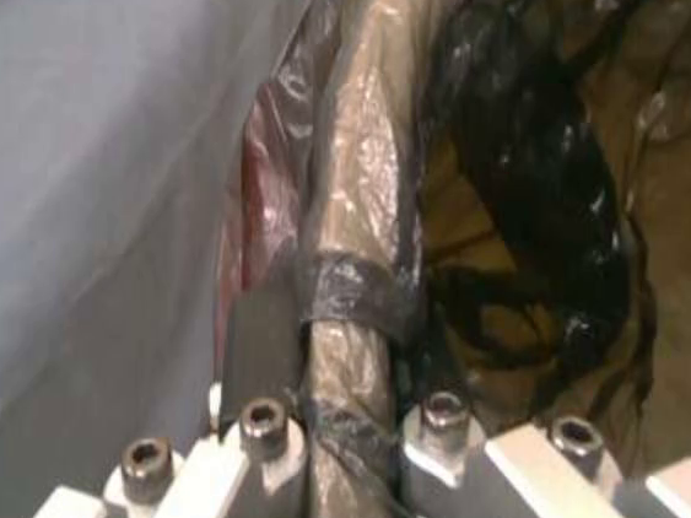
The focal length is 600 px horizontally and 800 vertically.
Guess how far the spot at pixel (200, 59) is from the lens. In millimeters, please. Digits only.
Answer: 495
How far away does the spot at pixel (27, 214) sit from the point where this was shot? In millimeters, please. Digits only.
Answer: 342
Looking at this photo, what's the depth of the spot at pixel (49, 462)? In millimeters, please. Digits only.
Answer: 319
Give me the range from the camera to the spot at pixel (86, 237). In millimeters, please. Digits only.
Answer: 357
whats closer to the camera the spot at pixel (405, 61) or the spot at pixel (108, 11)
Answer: spot at pixel (405, 61)
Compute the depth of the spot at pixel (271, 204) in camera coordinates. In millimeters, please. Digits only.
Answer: 164
